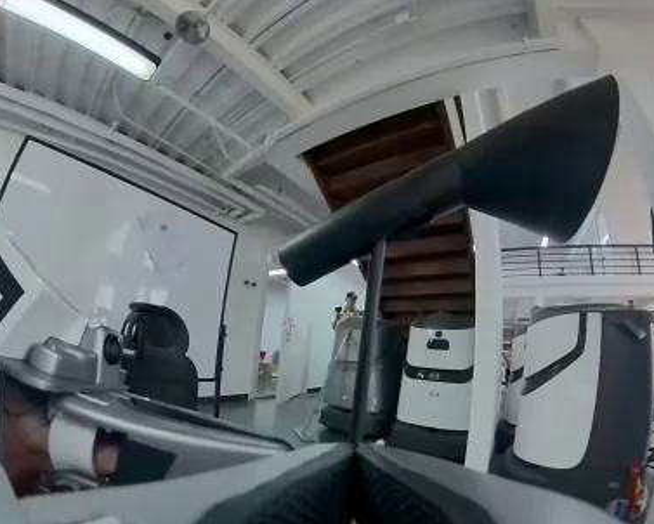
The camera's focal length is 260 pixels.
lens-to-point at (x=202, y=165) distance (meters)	2.9
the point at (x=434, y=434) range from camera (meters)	1.5
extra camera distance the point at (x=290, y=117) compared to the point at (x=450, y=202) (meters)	1.9
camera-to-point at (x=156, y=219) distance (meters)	1.2
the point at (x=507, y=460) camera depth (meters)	1.0
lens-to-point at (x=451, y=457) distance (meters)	1.3
